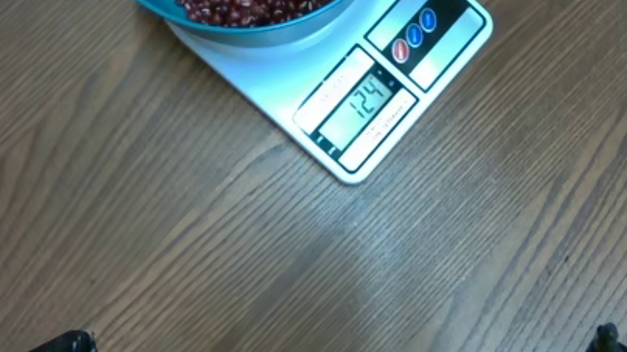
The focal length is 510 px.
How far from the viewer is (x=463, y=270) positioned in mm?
328

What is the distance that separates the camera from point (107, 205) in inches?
13.49

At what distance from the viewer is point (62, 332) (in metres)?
0.332

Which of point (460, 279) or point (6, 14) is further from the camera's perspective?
point (6, 14)

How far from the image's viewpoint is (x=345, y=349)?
1.064 ft

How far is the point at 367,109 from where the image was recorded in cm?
32.8

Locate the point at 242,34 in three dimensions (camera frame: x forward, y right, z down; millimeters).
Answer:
(262, -36, -72)

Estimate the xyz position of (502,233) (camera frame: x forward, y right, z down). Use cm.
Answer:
(33.1, 12.7, 3.9)

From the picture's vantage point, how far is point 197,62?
35.4 cm

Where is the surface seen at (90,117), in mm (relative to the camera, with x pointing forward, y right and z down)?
(351, -150, -40)

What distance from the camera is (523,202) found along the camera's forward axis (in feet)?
1.093

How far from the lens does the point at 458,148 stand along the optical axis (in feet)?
1.115

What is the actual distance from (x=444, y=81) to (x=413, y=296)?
5.69 inches

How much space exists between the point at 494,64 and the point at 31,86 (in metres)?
0.319

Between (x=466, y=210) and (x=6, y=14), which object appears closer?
(x=466, y=210)

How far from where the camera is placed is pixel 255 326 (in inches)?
12.93

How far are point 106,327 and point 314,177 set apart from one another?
0.166 m

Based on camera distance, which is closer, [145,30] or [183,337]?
[183,337]

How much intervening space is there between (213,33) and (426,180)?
167 millimetres

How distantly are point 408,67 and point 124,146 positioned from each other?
19.7 centimetres

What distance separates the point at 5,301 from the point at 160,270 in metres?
0.101
